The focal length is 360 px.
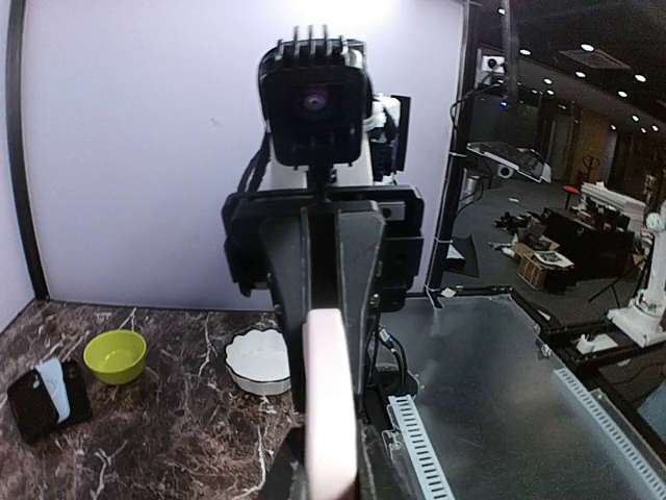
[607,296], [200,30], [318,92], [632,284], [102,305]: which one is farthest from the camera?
[632,284]

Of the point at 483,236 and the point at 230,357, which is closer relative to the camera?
the point at 230,357

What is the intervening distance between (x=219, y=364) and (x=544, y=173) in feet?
2.656

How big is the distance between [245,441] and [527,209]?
16.219ft

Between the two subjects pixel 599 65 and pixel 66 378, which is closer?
pixel 66 378

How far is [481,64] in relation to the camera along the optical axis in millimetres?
642

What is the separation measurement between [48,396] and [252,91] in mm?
653

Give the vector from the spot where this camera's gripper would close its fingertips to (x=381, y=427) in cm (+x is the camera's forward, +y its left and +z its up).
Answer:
(39.1, -8.2, -20.8)

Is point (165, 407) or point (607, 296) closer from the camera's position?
point (165, 407)

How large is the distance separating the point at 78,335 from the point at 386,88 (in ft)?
2.639

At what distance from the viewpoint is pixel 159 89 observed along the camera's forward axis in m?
0.615

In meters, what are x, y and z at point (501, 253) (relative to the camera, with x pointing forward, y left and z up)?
(3.333, -1.796, -0.023)

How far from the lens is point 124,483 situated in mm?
340

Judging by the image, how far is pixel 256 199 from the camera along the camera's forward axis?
6.94 inches

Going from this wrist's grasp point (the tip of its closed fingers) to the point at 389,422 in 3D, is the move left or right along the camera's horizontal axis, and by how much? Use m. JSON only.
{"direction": "right", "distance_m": 0.097}

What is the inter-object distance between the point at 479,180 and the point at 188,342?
718 mm

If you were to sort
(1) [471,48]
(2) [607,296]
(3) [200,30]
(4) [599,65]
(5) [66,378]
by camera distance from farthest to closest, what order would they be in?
(4) [599,65] > (2) [607,296] > (1) [471,48] > (3) [200,30] > (5) [66,378]

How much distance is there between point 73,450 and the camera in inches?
14.28

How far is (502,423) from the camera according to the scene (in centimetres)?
48.6

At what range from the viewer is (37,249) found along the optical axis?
2.313 feet

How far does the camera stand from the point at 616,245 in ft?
9.189

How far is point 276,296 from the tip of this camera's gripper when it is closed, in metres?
0.063

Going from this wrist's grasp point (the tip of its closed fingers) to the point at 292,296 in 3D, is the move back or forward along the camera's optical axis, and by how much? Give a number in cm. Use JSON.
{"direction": "forward", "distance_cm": 4.3}

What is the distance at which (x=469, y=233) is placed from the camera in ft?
12.357

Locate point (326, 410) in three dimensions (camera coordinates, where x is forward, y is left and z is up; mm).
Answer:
(80, 0, -38)

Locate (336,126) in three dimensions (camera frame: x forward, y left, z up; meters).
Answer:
(0.136, -0.005, 0.049)

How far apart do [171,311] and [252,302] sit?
19.2 cm
